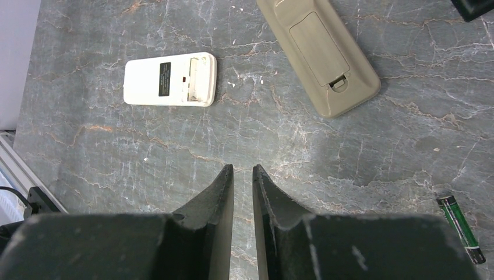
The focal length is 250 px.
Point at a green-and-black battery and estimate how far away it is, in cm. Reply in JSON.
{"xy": [448, 204], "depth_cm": 16.2}
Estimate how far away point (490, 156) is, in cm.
15.9
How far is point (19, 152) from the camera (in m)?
0.494
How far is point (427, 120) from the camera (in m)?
0.175
